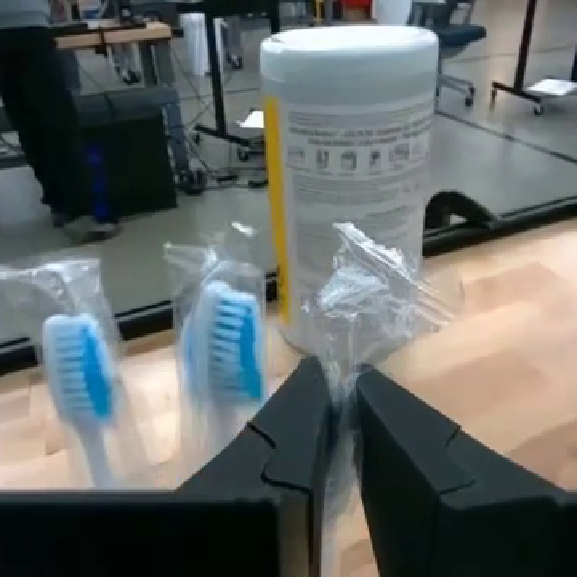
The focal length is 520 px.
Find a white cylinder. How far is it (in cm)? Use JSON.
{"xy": [347, 74], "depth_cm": 27.4}
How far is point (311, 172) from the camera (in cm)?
30.8
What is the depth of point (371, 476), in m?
0.09
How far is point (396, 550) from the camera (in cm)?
7.4
